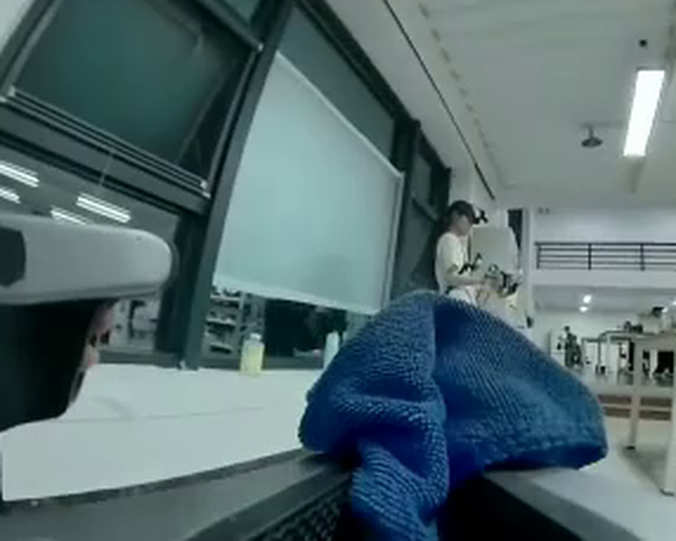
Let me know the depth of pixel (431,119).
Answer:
Depth: 2949mm.
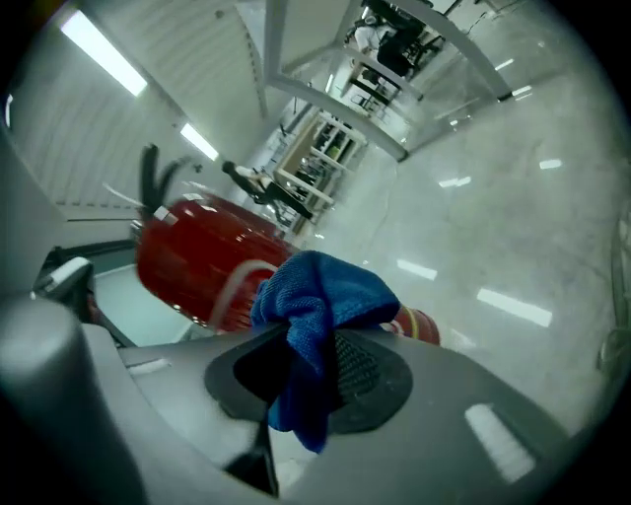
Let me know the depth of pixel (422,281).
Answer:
Depth: 273mm.
